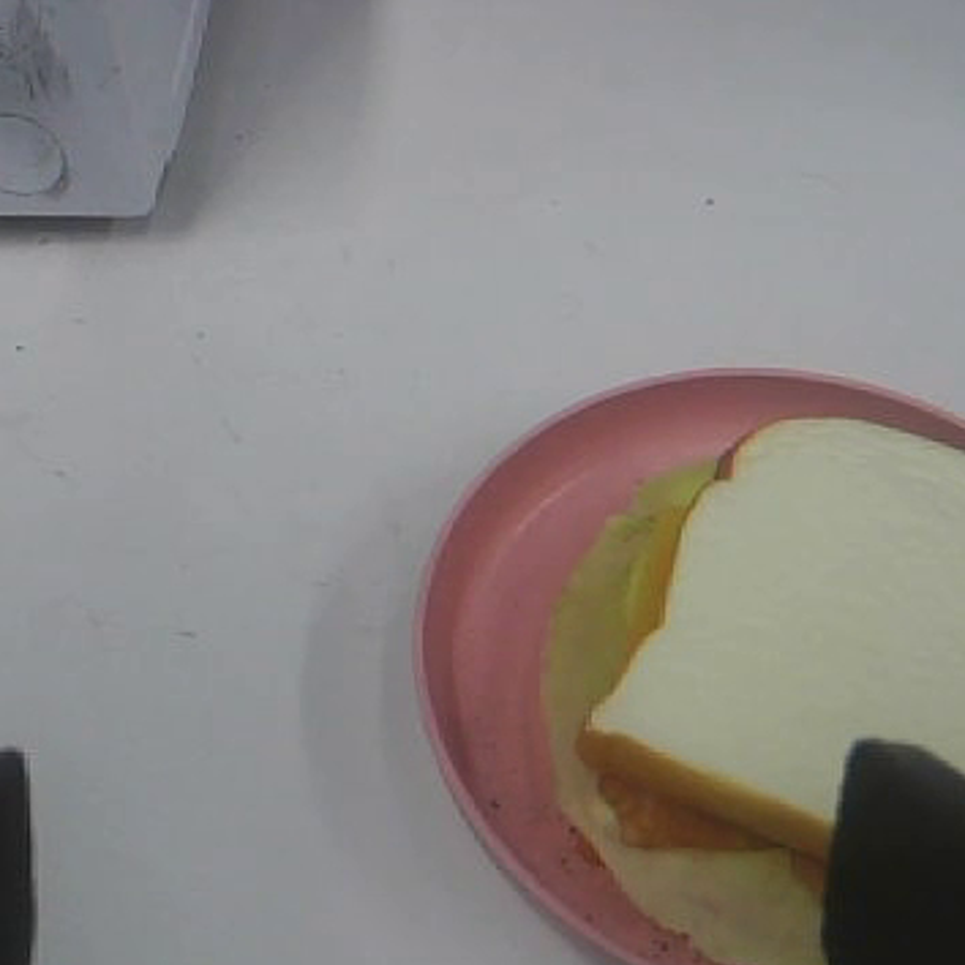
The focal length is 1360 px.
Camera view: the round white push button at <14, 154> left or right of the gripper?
left

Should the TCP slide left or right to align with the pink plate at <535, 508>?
right

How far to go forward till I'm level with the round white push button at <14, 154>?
0.411 meters

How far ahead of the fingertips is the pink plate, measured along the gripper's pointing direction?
0.298 meters

